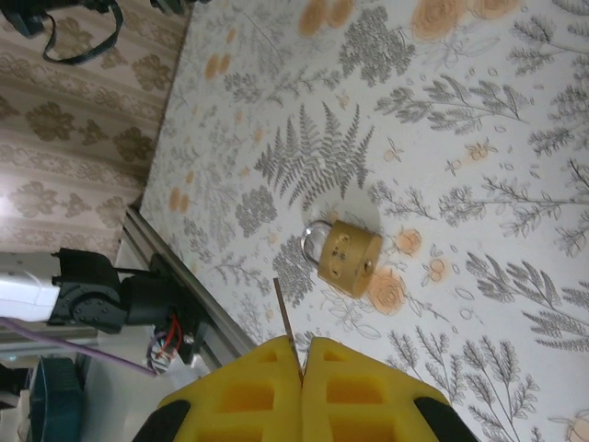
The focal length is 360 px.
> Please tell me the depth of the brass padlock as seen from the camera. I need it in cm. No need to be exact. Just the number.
26
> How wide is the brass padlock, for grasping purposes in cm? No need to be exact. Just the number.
5
